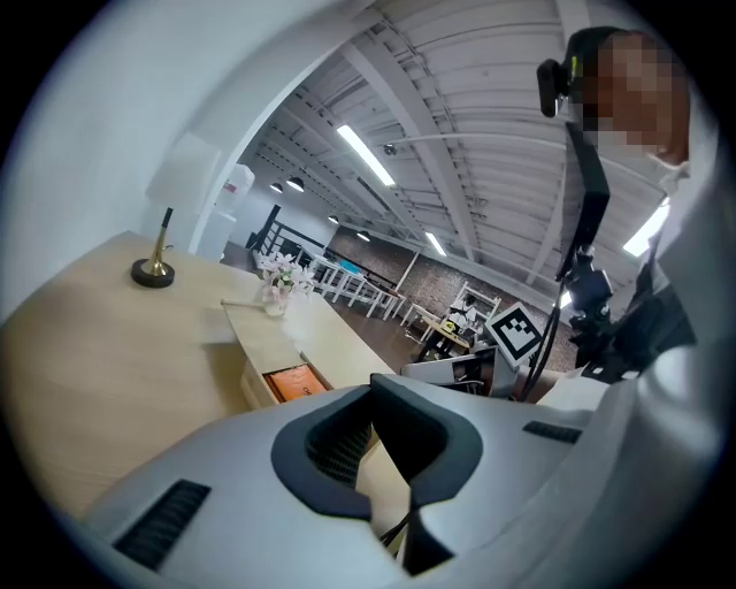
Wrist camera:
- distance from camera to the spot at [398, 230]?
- 467 cm
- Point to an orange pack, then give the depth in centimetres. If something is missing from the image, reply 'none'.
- [292, 382], 25 cm
